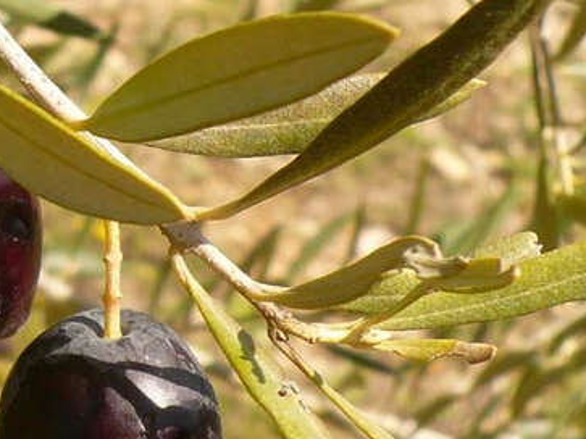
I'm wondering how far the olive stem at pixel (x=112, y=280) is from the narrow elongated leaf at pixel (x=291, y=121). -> about 2.4cm
